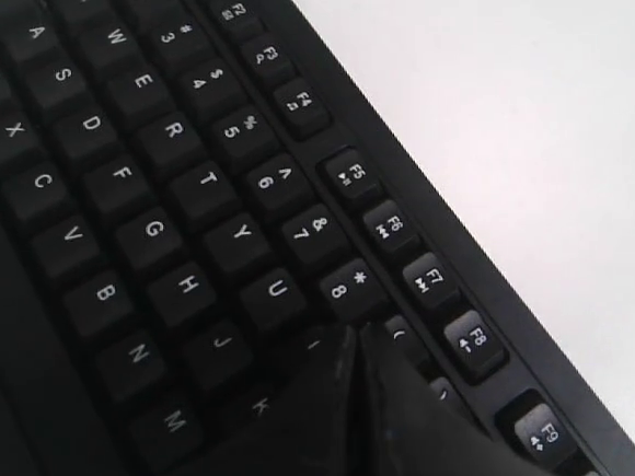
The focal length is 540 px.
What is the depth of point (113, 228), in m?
0.149
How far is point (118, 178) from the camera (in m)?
0.152
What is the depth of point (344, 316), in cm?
14.2
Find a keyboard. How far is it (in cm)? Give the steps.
Pixel: (203, 210)
Edges: (111, 434), (431, 188)
Size in the image = √((431 - 111)² + (434 - 188)²) = 404 px
Physical size ≈ 10.6 cm
Depth = focal length · physical size / size in the image = 540 · 10.6 / 404 = 14.2 cm
